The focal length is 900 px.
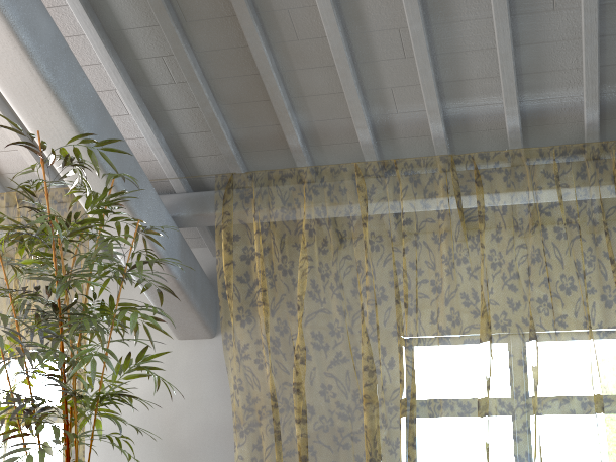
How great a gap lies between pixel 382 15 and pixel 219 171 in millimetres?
1645

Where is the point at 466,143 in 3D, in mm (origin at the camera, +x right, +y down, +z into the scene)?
(930, -517, 5229)

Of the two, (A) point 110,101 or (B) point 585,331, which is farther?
(B) point 585,331

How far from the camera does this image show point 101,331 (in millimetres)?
4220

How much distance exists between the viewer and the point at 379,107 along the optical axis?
5081 mm

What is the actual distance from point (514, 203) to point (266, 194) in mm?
3408

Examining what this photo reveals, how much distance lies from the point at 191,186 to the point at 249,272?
6.60 meters

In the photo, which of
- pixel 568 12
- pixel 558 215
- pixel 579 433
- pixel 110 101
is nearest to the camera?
pixel 568 12

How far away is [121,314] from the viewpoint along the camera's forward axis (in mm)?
3982

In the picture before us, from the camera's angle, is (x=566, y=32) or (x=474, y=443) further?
(x=474, y=443)

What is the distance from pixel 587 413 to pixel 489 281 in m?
2.01

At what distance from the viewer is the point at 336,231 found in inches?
471

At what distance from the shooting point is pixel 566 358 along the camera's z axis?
9363 millimetres

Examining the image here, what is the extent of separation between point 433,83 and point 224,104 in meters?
1.23

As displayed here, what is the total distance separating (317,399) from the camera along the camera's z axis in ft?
37.2

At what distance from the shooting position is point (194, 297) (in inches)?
233

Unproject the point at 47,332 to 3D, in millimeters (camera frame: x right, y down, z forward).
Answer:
(-1166, 453, 4086)

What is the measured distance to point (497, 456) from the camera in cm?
969

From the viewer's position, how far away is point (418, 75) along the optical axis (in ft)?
15.7

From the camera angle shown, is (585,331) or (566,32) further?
(585,331)

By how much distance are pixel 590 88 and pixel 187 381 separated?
3324 millimetres

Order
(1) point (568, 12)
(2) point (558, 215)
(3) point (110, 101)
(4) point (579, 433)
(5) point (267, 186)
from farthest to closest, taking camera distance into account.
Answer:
(5) point (267, 186) > (2) point (558, 215) > (4) point (579, 433) > (3) point (110, 101) > (1) point (568, 12)

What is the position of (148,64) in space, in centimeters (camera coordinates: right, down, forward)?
(-88, -93, 502)
